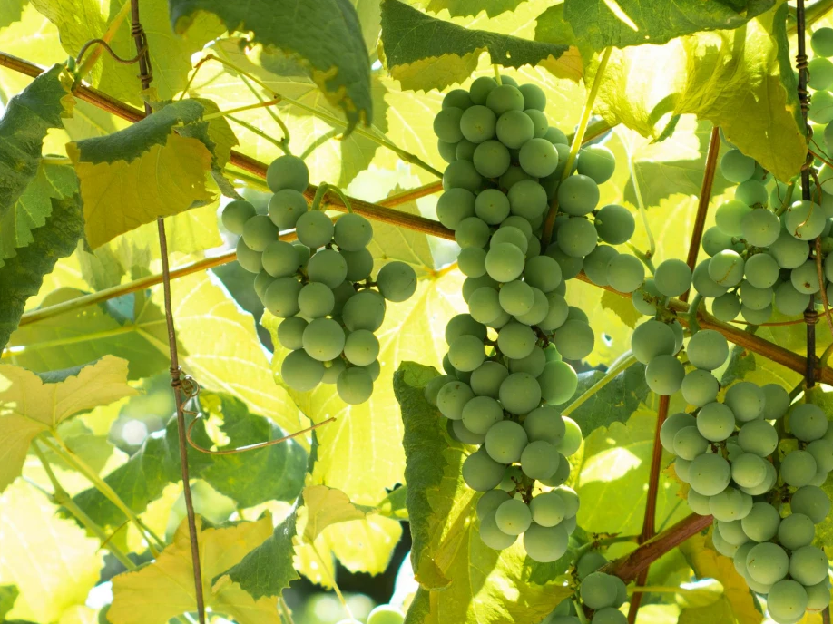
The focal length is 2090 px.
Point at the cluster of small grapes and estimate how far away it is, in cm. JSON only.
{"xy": [522, 306], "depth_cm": 77.0}
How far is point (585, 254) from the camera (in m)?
0.793
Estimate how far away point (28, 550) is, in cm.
103.4
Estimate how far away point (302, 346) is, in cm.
76.2
